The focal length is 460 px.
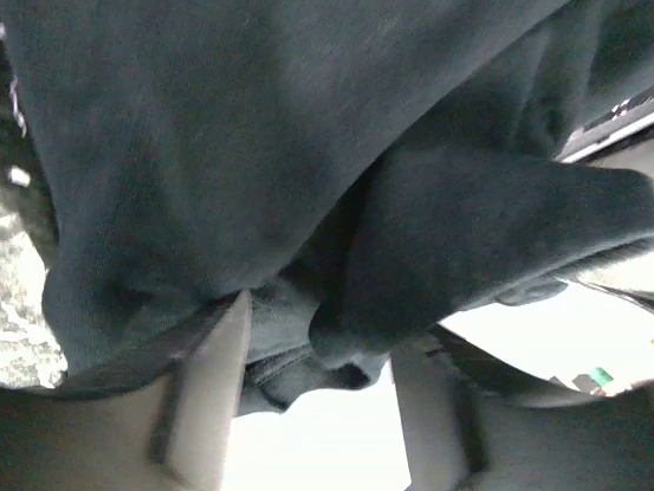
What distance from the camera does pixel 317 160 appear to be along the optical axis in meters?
0.101

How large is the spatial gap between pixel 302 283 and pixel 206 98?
6.1cm

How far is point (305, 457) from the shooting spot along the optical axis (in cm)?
32.8

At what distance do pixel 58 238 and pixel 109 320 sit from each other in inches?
0.97

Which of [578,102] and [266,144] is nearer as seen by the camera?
[266,144]

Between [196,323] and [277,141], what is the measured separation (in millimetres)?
46

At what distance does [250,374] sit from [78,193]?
0.109m

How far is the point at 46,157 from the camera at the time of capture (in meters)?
0.097

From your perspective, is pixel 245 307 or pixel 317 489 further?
pixel 317 489

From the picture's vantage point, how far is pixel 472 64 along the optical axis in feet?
0.327

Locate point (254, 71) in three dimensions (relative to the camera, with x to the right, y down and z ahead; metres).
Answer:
(-0.014, -0.034, 0.089)

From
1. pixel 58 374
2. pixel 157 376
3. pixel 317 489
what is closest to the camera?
pixel 157 376

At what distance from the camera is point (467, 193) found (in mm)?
105

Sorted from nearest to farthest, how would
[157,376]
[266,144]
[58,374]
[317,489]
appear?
[157,376]
[266,144]
[58,374]
[317,489]

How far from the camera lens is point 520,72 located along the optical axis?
11.9cm

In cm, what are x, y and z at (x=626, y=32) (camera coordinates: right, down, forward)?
(9.2, -6.5, 14.0)

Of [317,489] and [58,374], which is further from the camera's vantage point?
[317,489]

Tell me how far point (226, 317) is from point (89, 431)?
66mm

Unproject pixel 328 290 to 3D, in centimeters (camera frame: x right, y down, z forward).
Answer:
(0.0, 1.3, 13.4)

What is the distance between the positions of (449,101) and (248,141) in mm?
53

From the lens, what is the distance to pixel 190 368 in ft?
0.278

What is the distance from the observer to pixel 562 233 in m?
0.095

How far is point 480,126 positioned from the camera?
0.120 meters
